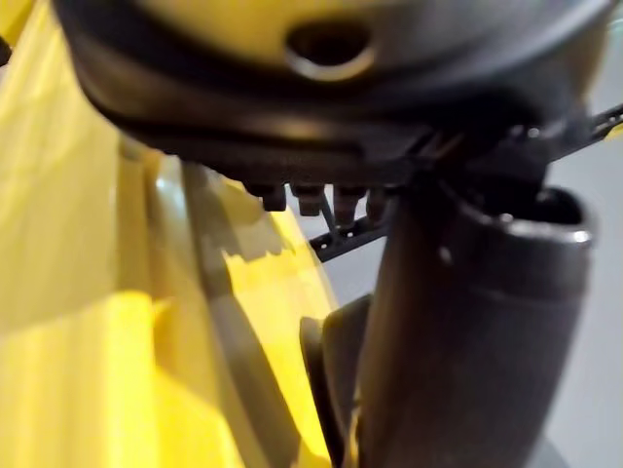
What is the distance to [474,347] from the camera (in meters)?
0.05

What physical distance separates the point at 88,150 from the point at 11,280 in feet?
0.17

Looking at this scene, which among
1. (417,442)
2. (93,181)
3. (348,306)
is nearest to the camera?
(417,442)

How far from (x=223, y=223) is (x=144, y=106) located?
0.176 feet

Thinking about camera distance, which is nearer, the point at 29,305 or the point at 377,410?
the point at 377,410

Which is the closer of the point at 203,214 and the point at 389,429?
the point at 389,429

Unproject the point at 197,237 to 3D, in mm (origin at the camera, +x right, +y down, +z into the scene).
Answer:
(-35, -3, 79)

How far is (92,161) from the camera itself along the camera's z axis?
0.267ft

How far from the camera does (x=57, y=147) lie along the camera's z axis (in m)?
0.09

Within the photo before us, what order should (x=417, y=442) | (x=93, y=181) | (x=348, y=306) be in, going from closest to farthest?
1. (x=417, y=442)
2. (x=93, y=181)
3. (x=348, y=306)

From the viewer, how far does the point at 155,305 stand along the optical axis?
0.06 m

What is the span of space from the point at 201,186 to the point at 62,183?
37 millimetres

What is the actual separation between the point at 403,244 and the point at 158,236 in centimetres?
5.8

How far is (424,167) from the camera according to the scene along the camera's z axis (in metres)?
0.05

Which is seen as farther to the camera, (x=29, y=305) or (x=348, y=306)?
(x=348, y=306)

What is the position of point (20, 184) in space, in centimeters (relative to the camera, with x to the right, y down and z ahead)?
(-9.2, -2.0, 8.6)

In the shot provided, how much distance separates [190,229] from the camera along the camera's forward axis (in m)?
0.08

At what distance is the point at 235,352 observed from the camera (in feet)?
0.25

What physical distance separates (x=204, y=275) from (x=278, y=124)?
4.6 centimetres

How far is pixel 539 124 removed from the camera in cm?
4.5

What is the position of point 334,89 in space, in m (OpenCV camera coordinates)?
(0.001, -0.024, 0.043)

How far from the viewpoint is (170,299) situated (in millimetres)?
65

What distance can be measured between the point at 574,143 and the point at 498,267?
2.6 centimetres
